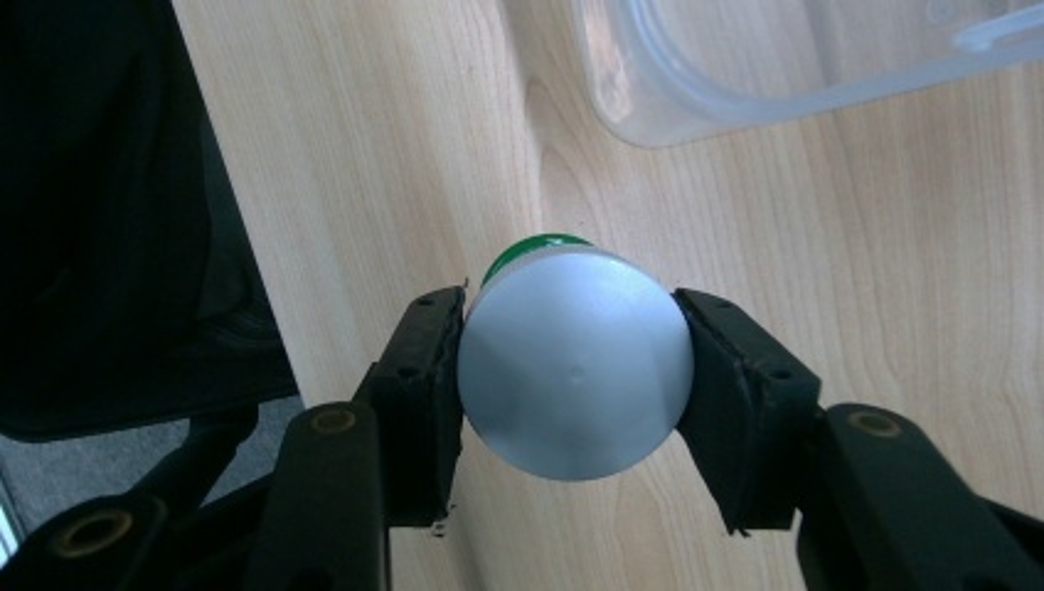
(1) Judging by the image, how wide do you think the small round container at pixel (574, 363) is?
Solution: I'd estimate 3.7 centimetres.
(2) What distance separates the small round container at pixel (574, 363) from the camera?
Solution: 8.1 centimetres or so.
